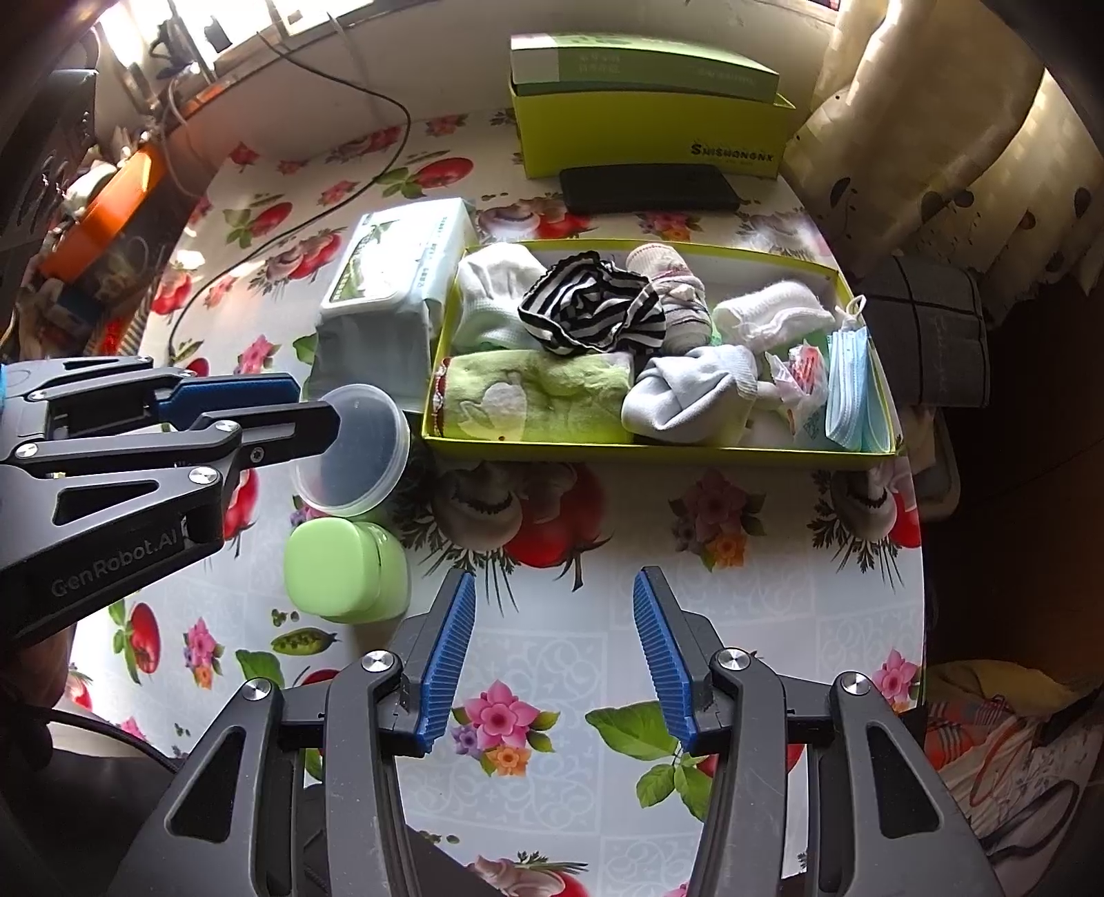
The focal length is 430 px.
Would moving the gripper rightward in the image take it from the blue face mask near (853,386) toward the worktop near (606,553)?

No.

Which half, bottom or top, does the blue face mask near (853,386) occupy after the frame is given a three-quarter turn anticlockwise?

Bottom.

